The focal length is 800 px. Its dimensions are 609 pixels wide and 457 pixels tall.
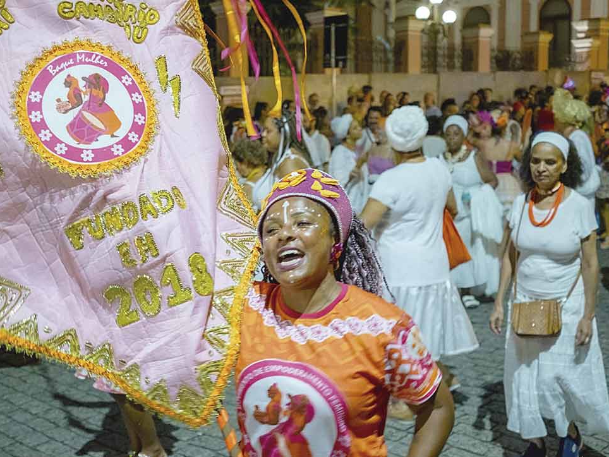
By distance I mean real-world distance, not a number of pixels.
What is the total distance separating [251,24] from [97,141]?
16.1m

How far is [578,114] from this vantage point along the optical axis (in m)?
8.22

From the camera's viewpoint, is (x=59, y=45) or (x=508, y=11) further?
(x=508, y=11)

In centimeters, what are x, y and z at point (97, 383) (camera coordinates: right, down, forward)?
(-109, 81, 418)

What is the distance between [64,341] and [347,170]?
27.5 feet

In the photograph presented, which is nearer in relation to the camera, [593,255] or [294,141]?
[593,255]

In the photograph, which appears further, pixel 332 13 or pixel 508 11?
pixel 508 11

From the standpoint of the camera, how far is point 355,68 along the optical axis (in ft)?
76.8

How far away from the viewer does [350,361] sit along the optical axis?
235 cm

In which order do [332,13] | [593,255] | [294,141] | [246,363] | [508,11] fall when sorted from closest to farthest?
[246,363]
[593,255]
[294,141]
[332,13]
[508,11]

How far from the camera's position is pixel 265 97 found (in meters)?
17.1

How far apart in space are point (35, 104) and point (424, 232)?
3.11m

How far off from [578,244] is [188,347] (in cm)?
269

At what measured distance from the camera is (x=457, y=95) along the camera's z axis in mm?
23380

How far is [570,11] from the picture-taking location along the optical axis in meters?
35.2

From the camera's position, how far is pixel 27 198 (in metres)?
2.71

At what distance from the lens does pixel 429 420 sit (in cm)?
244

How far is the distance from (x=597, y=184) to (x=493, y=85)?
16.8 m

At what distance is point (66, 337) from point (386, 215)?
9.35 feet

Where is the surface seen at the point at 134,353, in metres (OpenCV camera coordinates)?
(-0.56, 0.41, 2.62)

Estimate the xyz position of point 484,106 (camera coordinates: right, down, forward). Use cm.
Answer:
(282, -192, 1260)

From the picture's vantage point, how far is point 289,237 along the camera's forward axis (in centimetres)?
239

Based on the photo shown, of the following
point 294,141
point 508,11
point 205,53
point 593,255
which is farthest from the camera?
point 508,11
